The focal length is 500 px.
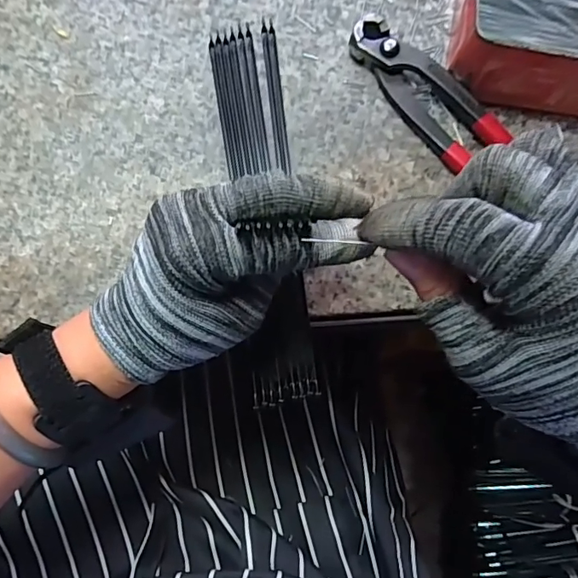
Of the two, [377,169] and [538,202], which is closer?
[538,202]

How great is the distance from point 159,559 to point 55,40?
376 mm

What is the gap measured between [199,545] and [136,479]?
3.27 inches

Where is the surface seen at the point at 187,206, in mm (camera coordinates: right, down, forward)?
(-43, -32, 211)

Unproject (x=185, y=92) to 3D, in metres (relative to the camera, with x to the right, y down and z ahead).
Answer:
(-0.068, -0.120, 0.338)

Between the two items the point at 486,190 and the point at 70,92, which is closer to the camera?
the point at 486,190

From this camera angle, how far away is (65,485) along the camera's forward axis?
1.319 feet

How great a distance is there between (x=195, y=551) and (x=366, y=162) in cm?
30.9

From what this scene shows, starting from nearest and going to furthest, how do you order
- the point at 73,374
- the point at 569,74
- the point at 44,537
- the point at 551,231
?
the point at 551,231, the point at 73,374, the point at 569,74, the point at 44,537

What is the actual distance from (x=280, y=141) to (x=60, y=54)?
0.505ft

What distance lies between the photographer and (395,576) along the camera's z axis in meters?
0.373

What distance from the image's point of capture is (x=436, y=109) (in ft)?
1.130

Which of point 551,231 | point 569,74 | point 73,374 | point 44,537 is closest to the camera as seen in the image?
point 551,231

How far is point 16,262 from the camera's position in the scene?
0.999ft

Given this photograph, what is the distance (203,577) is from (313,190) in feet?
0.935

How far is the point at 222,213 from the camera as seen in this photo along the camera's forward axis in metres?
0.211

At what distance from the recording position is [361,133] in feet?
1.109

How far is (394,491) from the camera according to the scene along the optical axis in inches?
18.17

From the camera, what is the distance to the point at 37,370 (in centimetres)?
22.3

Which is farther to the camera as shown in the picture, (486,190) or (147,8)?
(147,8)

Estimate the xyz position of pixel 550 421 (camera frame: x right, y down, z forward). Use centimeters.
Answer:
(9.6, 5.1, 18.5)

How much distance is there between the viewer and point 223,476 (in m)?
0.430

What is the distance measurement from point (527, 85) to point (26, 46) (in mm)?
313
